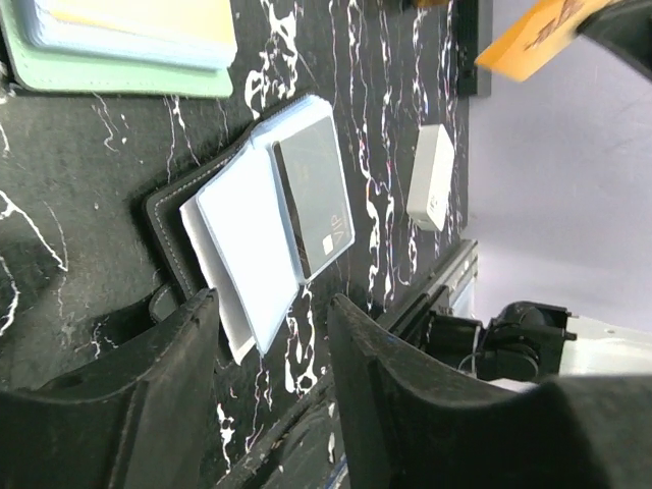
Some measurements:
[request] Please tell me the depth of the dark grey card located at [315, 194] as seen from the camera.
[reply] The picture puts the dark grey card located at [315, 194] at a depth of 261 millimetres.
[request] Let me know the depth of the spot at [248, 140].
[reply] The spot at [248, 140] is at a depth of 219 millimetres.
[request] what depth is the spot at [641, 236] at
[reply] The picture puts the spot at [641, 236] at a depth of 676 millimetres.
